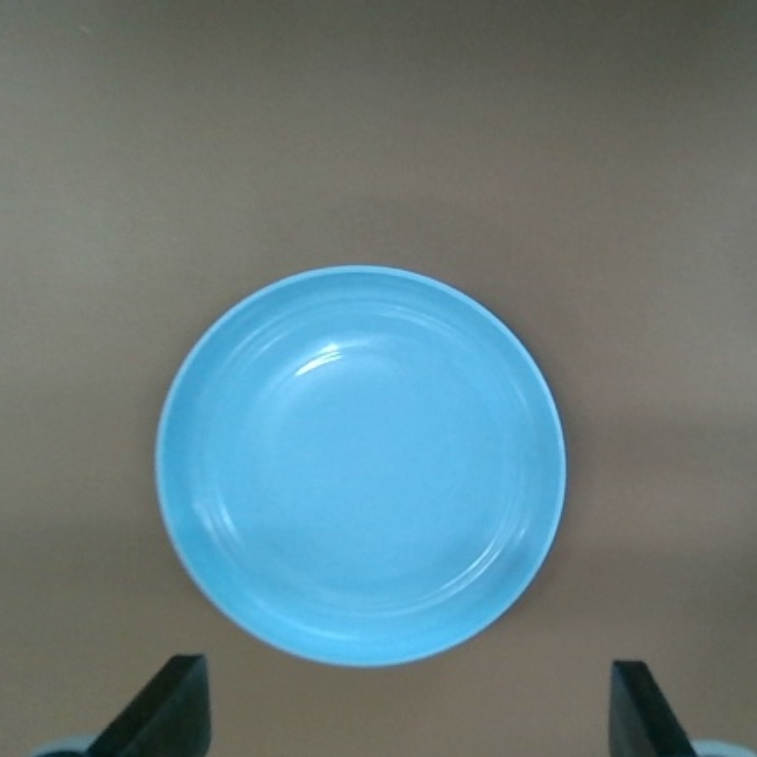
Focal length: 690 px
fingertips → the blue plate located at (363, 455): 19.8 centimetres
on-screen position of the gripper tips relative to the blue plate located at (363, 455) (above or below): below
